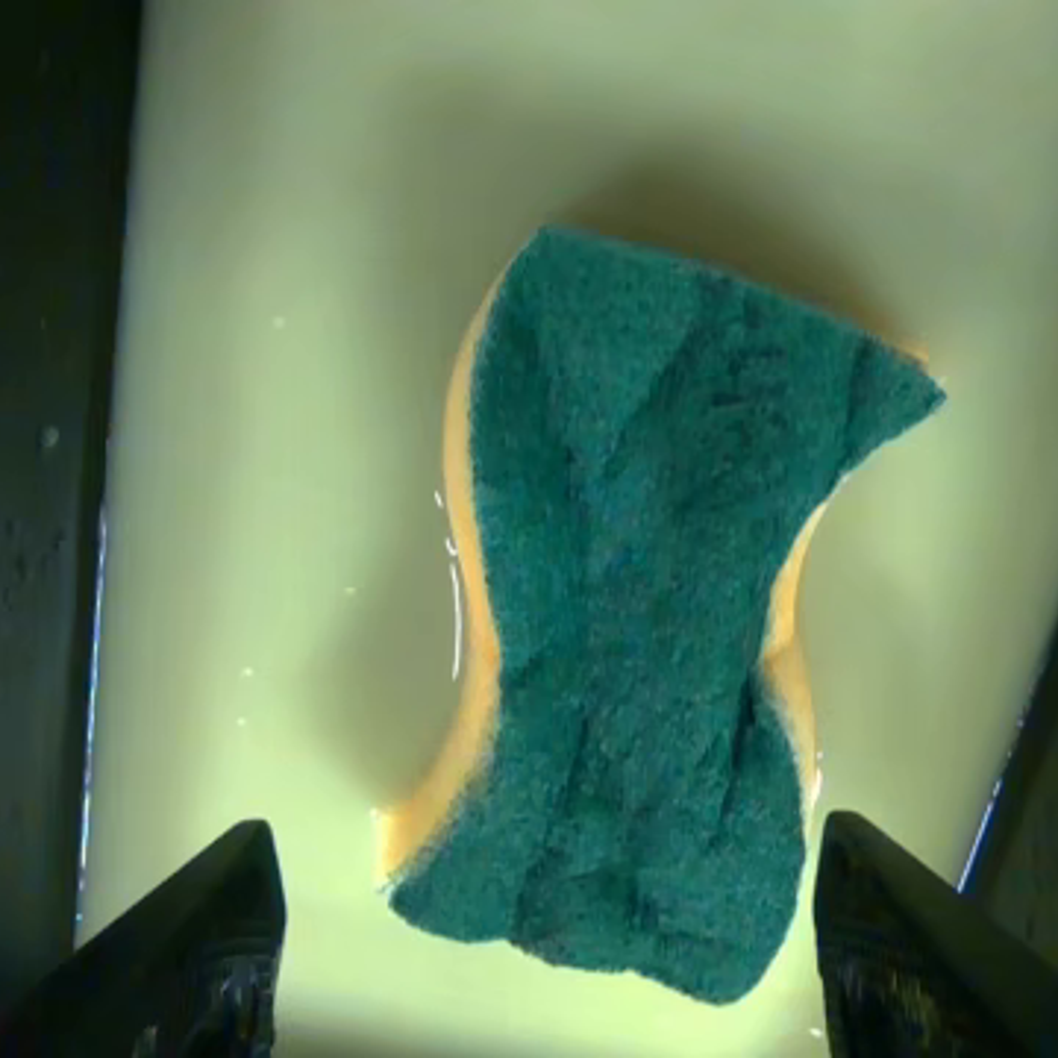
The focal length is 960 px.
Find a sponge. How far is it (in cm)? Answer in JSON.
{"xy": [674, 407], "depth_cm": 13.3}
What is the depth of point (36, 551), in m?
0.158
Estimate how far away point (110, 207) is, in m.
0.155
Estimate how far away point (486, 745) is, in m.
0.148
